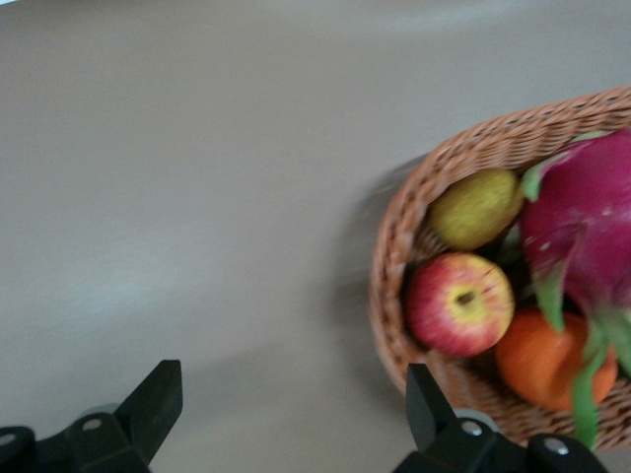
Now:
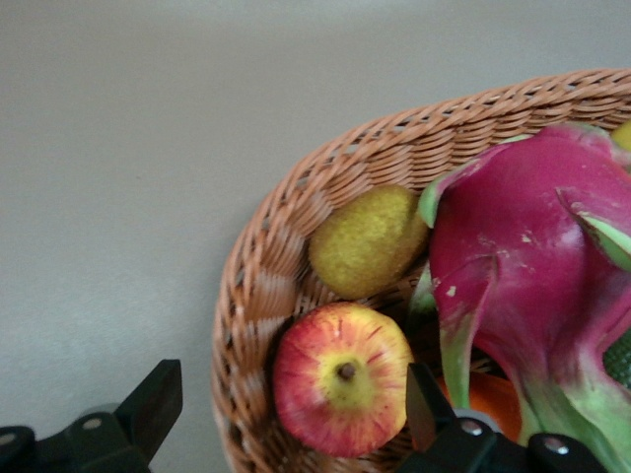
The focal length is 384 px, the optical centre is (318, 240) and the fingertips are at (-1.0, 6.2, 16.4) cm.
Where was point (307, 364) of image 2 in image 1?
[438, 293]
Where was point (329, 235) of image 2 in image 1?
[453, 204]
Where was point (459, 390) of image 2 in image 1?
[551, 310]
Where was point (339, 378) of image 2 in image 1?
[461, 303]
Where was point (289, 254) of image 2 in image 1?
[418, 218]
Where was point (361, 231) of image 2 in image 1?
[478, 202]
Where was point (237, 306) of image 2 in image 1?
[391, 252]
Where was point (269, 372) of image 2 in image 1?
[403, 299]
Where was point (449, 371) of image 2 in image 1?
[543, 298]
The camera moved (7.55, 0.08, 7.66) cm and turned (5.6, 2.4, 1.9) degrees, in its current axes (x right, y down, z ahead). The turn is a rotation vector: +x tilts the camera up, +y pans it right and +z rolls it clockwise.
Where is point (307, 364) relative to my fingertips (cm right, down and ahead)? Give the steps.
In image 1: (438, 293)
Lens distortion: small
Without the rotation = (438, 293) rotated by (-5.6, -2.4, -1.9) degrees = (425, 327)
Disparity in x = 425 - 307 = 118 px
Pixels from centre = 425 - 318 = 107 px
Depth = (focal length × move right - pixels from centre × move ahead) / disparity = (384 × 7.55 - 107 × 7.66) / 118 = (2899.2 - 819.62) / 118 = 2079.58 / 118 = 17.6 cm
Right of the camera = (x - centre x) × depth / focal length = (307 - 318) × 17.6 / 384 = -0.5 cm
Down from the camera = (y - centre y) × depth / focal length = (364 - 240) × 17.6 / 384 = 5.7 cm
From the fingertips = (right, down, depth) - fingertips = (-0.5, 5.7, 17.6) - (-1.0, 6.2, 16.4) = (0.5, -0.5, 1.2) cm
Is that point where the fingertips would close? maybe
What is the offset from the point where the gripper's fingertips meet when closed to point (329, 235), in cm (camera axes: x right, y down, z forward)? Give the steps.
In image 1: (453, 204)
Lens distortion: small
Without the rotation = (453, 204) rotated by (-5.6, -2.4, -1.9) degrees = (434, 238)
Disparity in x = 434 - 329 = 105 px
Pixels from centre = 434 - 318 = 116 px
Depth = (focal length × move right - pixels from centre × move ahead) / disparity = (384 × 7.55 - 116 × 7.66) / 105 = (2899.2 - 888.56) / 105 = 2010.64 / 105 = 19.1 cm
Right of the camera = (x - centre x) × depth / focal length = (329 - 318) × 19.1 / 384 = 0.5 cm
Down from the camera = (y - centre y) × depth / focal length = (235 - 240) × 19.1 / 384 = -0.2 cm
From the fingertips = (right, down, depth) - fingertips = (0.5, -0.2, 19.1) - (-1.0, 6.2, 16.4) = (1.5, -6.4, 2.7) cm
Is that point where the fingertips would close? no
